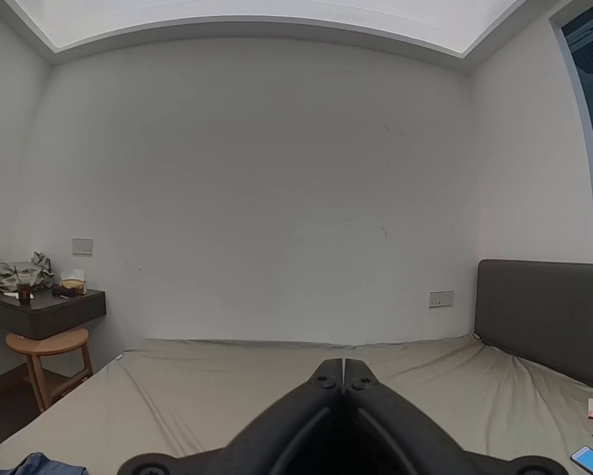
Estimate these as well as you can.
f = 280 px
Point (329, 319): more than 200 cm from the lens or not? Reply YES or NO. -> NO
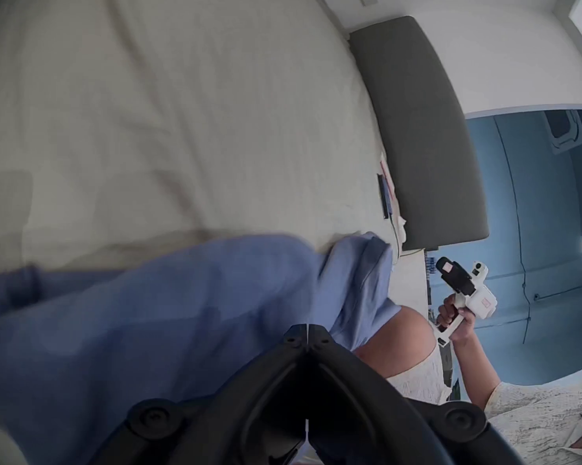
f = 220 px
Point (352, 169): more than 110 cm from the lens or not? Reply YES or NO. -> NO
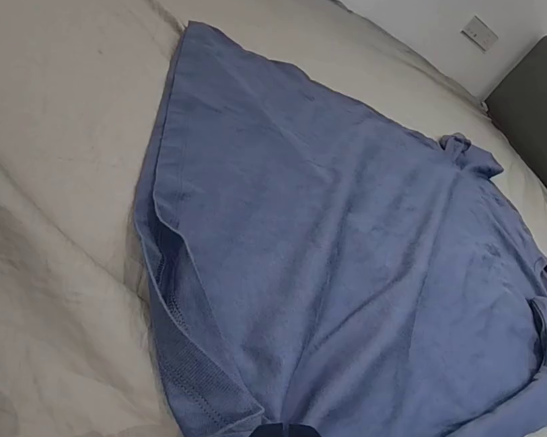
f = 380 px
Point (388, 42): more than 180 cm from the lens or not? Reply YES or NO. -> NO
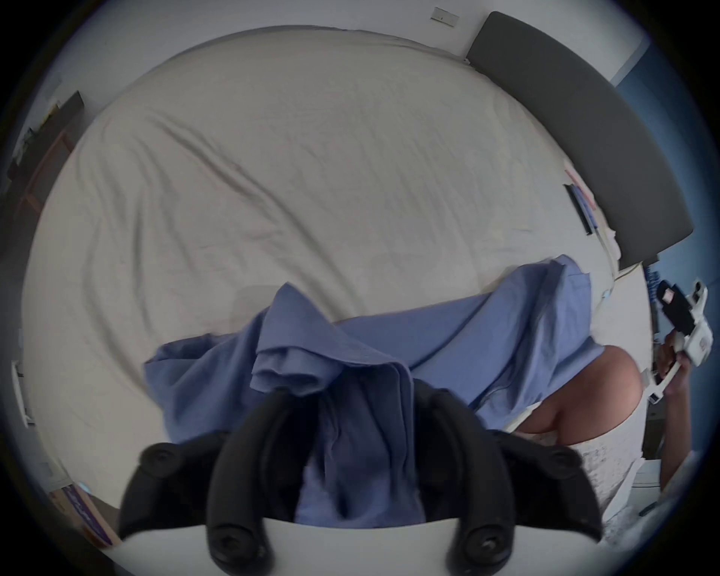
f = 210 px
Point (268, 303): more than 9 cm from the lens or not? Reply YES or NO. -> YES
